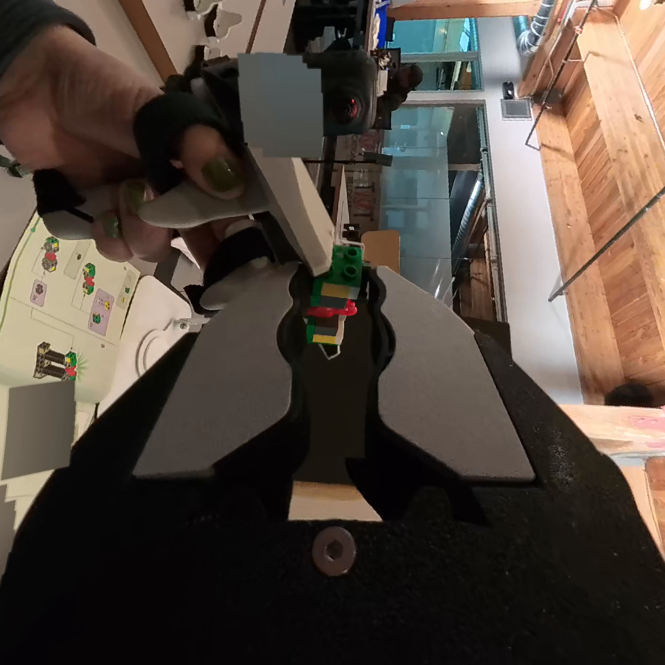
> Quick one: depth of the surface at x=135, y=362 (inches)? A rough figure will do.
22 in.
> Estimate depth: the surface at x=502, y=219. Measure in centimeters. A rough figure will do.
449 cm.
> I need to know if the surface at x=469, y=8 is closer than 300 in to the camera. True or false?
True.
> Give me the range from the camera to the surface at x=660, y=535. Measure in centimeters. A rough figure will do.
327 cm.
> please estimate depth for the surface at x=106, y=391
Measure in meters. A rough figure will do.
0.49 m.
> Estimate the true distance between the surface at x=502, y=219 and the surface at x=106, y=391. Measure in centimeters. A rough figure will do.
494 cm.
